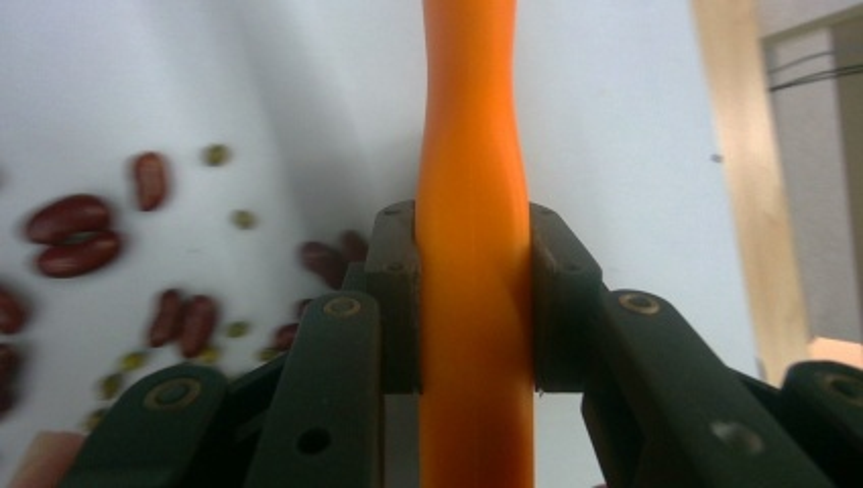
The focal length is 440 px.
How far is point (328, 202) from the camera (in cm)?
12.5
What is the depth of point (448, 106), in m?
0.075
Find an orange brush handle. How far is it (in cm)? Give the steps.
Location: (471, 192)
Endpoints: (418, 245), (528, 243)
Apparent size = √((528 - 418)² + (245 - 243)²) = 110 px
True size ≈ 1.9 cm
Depth = focal length · true size / apparent size = 440 · 1.9 / 110 = 7.6 cm
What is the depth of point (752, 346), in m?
0.239
